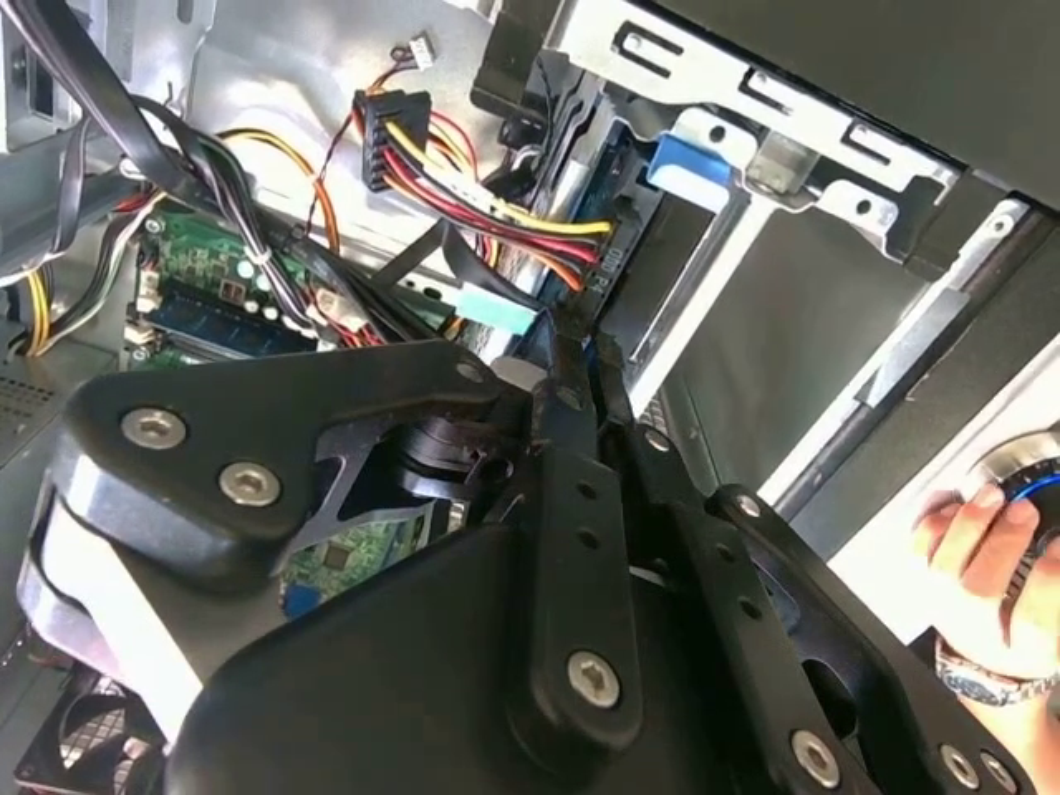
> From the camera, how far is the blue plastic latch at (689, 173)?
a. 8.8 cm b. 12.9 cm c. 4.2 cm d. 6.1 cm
b. 12.9 cm
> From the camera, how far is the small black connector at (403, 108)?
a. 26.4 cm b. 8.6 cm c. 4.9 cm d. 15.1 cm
d. 15.1 cm
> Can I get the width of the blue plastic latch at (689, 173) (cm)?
1.1 cm
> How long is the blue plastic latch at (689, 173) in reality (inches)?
0.6 in
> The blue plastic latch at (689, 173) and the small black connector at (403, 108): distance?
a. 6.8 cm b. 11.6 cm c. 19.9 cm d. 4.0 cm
a. 6.8 cm
